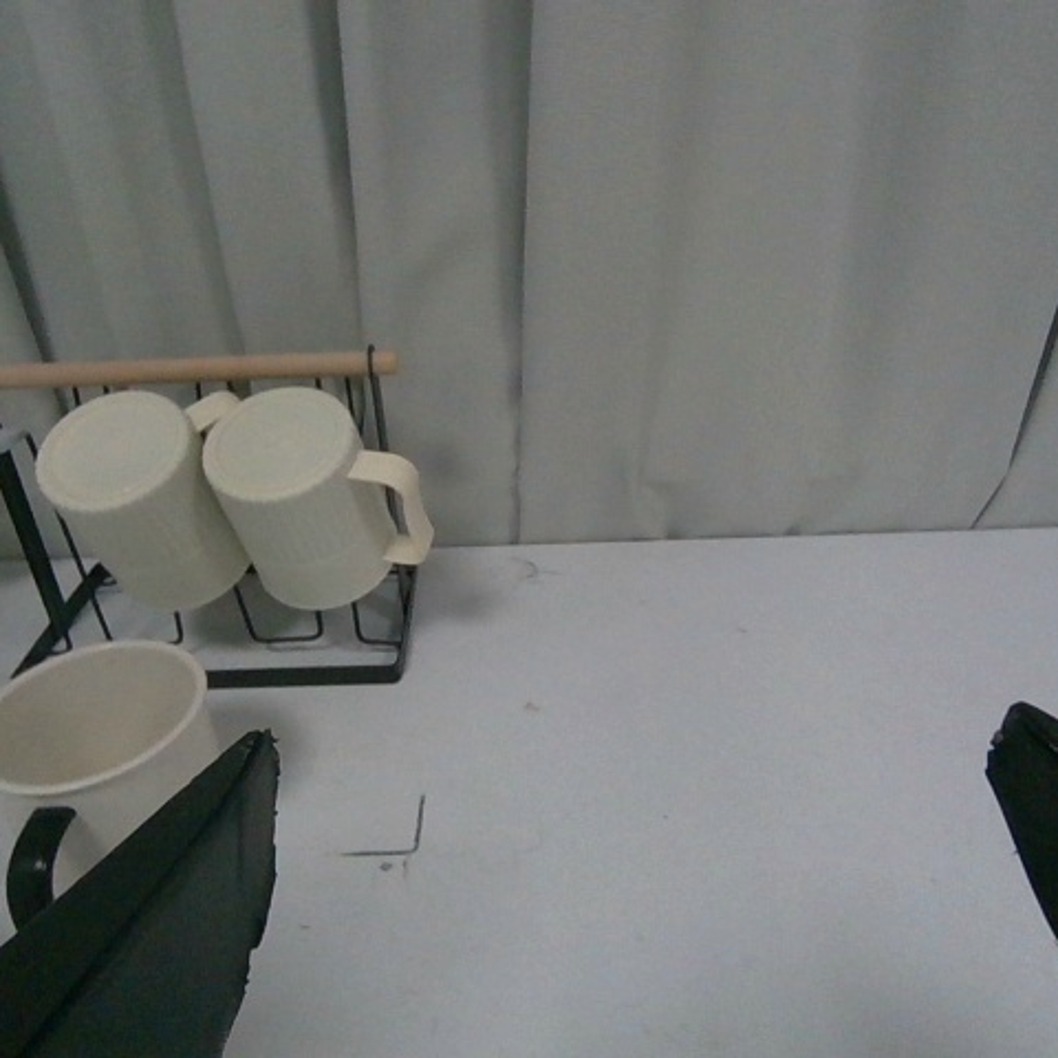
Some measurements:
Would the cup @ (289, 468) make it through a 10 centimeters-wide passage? yep
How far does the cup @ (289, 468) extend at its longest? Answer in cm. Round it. 12 centimeters
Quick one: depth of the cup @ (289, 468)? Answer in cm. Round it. 41 centimeters
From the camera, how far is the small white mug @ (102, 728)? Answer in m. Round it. 0.41 meters
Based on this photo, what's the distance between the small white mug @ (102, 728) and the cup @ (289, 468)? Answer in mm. 152 millimeters
